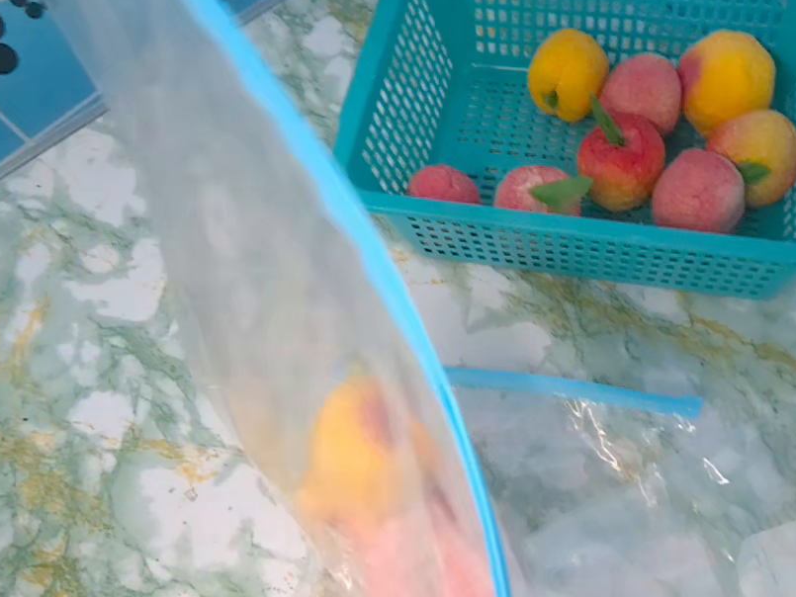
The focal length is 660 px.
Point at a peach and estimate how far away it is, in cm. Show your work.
Position in the image: (698, 191)
Edges: (655, 184), (743, 195)
Size in the image = sqrt((743 - 655)^2 + (195 - 184)^2) = 89 px
Actual size ≈ 5.8 cm
Depth = focal length * actual size / size in the image = 660 * 5.8 / 89 = 43.0 cm
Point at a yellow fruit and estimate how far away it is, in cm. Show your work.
Position in the image: (573, 63)
Edges: (532, 58), (600, 88)
Size in the image = sqrt((600 - 532)^2 + (88 - 58)^2) = 74 px
Actual size ≈ 5.9 cm
Depth = focal length * actual size / size in the image = 660 * 5.9 / 74 = 52.6 cm
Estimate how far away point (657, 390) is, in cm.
47.1
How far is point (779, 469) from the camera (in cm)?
44.7
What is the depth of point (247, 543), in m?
0.44
